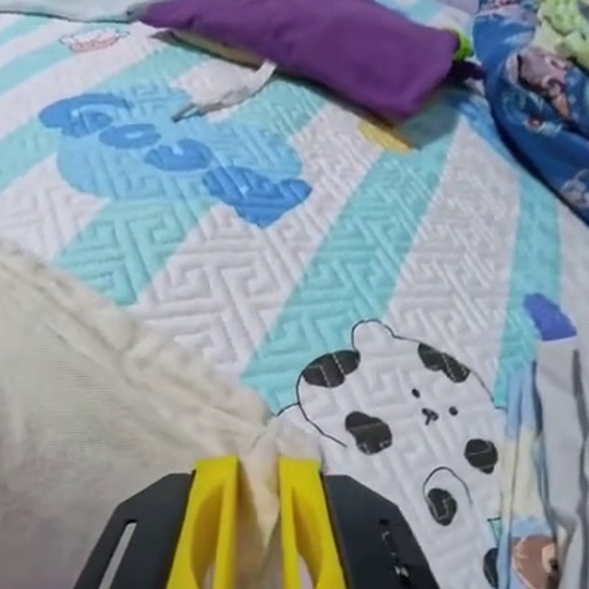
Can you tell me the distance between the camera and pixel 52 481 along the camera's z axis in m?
0.134

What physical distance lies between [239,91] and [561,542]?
40.3cm

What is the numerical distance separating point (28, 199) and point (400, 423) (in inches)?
10.04

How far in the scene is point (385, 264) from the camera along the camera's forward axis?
27.8cm

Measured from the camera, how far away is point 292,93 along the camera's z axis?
0.390m

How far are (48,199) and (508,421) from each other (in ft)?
1.015

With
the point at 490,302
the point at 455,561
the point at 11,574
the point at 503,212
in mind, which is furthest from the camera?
the point at 503,212

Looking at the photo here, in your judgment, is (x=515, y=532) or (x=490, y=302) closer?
(x=515, y=532)

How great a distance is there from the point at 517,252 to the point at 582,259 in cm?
11.2

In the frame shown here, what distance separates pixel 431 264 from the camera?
0.293 m

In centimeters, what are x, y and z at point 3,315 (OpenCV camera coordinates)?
(-13.5, -0.1, 17.1)

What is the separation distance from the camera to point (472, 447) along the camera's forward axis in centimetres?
21.4

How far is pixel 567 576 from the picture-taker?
13.1 centimetres

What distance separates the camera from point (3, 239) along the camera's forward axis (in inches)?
8.05

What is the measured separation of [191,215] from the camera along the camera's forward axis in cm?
25.5

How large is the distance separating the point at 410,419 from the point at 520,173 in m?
0.362

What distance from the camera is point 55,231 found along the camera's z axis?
221 mm

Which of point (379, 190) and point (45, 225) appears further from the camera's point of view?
point (379, 190)

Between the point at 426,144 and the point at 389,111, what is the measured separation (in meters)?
0.055

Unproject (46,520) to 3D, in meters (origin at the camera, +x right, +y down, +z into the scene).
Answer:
(-0.098, 0.080, 0.125)

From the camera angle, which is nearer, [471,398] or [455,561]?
[455,561]

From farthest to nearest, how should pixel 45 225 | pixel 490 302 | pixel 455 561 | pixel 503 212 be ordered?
pixel 503 212
pixel 490 302
pixel 45 225
pixel 455 561

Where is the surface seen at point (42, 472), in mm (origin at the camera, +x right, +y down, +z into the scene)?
(-101, 63, 135)
